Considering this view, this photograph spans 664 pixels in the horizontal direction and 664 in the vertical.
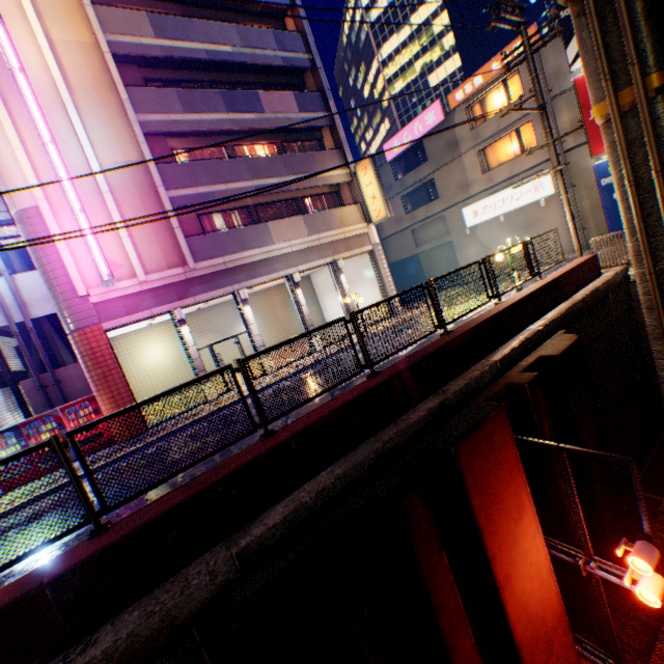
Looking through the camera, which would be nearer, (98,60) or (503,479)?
(503,479)

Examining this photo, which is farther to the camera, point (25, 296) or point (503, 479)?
point (25, 296)

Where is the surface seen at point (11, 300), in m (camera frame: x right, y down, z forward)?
(-14.40, -1.42, 14.94)

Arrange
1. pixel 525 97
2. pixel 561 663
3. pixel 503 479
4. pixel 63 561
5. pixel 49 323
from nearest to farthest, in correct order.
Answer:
pixel 63 561 < pixel 503 479 < pixel 561 663 < pixel 49 323 < pixel 525 97

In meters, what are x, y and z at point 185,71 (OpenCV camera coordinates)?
(-7.05, -12.53, 15.95)

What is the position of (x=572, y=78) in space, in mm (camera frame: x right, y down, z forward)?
(13124, -13861, 18141)

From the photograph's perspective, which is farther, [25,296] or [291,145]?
[291,145]

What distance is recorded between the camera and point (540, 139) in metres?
19.8

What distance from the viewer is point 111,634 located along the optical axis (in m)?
3.45

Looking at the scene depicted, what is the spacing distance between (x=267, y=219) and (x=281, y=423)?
1245 cm

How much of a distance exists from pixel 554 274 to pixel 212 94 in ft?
52.7

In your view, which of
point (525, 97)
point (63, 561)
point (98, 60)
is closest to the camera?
point (63, 561)

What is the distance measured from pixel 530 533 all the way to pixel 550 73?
23.4m

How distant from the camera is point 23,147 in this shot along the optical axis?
37.5ft

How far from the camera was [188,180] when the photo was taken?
47.1ft

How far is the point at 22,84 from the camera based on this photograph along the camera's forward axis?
10492 millimetres

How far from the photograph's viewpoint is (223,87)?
17.2 m

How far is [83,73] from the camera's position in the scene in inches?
504

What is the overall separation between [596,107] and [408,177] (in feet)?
66.3

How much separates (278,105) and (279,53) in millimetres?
2882

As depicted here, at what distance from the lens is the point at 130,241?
12898mm

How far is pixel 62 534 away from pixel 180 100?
1663 cm

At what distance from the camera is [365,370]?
11.5 m
